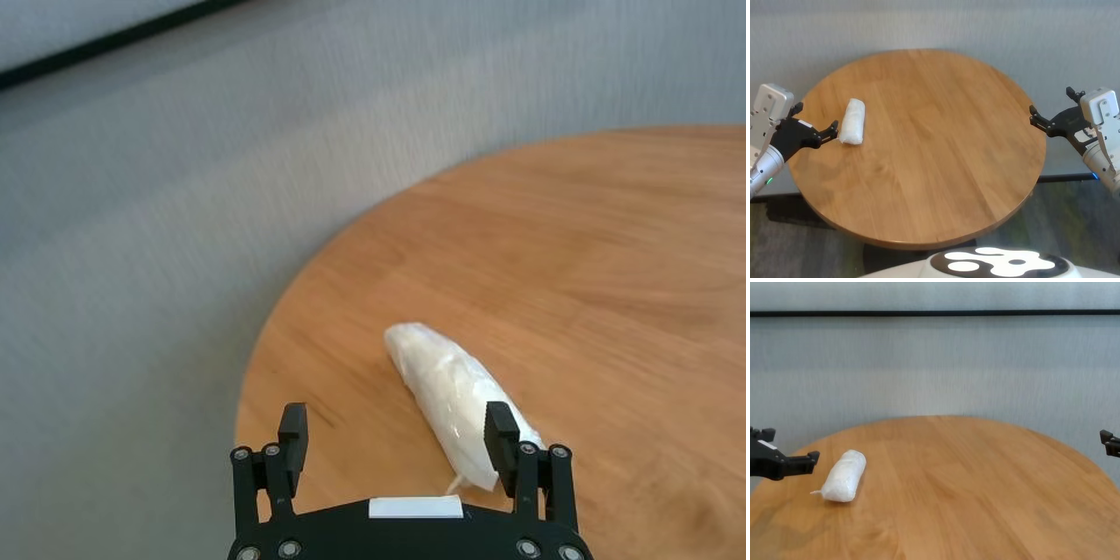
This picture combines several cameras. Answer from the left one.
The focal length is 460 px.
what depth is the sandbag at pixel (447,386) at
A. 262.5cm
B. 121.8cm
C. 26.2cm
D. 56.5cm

C

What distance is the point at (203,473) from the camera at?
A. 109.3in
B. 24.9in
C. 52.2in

B

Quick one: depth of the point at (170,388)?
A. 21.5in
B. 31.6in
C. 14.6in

A

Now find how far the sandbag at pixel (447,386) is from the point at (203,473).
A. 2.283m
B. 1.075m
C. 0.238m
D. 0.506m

D

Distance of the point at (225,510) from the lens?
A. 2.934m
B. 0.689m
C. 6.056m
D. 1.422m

B

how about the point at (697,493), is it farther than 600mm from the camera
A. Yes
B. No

B

